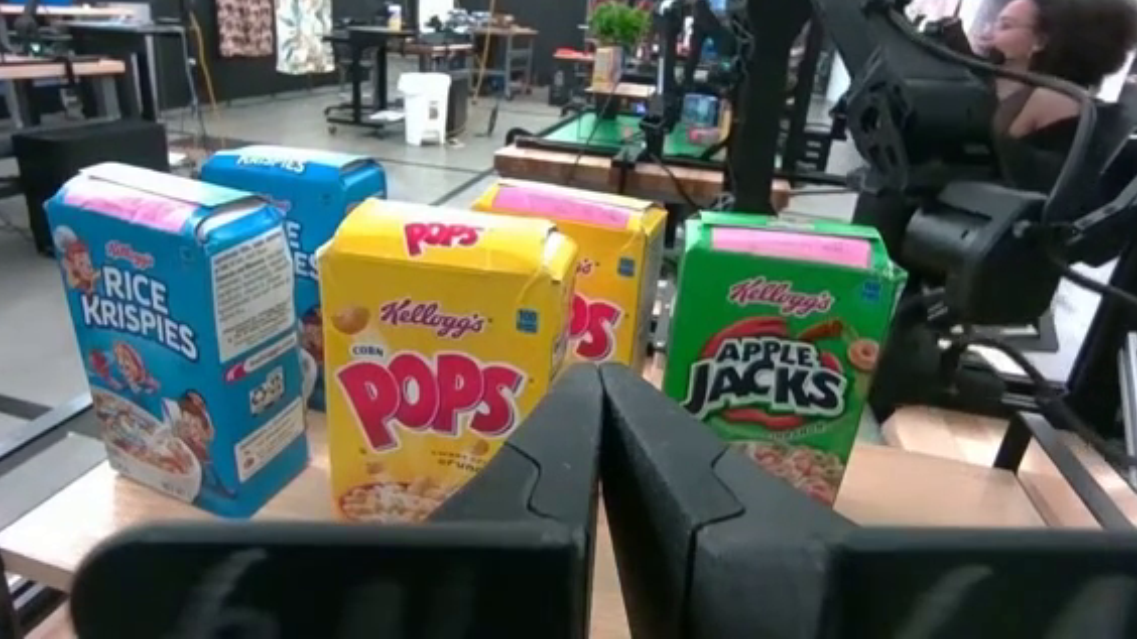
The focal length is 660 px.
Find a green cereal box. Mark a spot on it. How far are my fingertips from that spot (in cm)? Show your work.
Where the fingertips would meet: at (605, 396), depth ≈ 11.0 cm
Green cereal box: at (789, 285), depth ≈ 22.1 cm
Ahead = object depth - fingertip depth = 22.1 - 11.0 = 11.1 cm
Right of the fingertips ≈ 7.3 cm
Down from the fingertips ≈ -1.8 cm
Total distance = sqrt(ahead^2 + right^2 + down^2) = sqrt(11.1^2 + 7.3^2 + (-1.8)^2) = 13.4 cm
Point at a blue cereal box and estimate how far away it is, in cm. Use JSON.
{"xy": [170, 242], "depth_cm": 21.2}
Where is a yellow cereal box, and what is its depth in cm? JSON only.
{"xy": [448, 283], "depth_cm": 19.5}
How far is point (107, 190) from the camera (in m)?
0.223
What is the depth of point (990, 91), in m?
0.415
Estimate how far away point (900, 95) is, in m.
0.414
